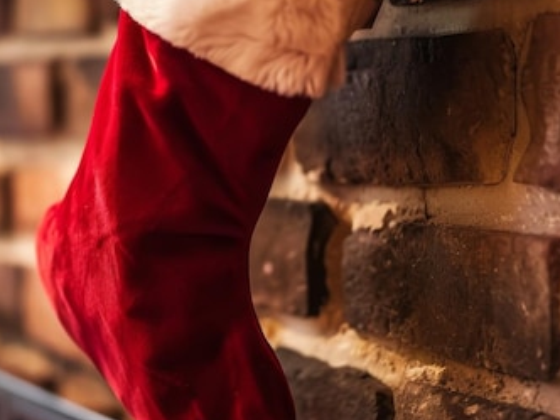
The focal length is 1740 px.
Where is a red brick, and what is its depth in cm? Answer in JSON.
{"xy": [461, 294], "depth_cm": 145.5}
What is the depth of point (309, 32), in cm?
135.3
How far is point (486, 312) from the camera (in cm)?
142.9
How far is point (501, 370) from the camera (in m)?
1.417
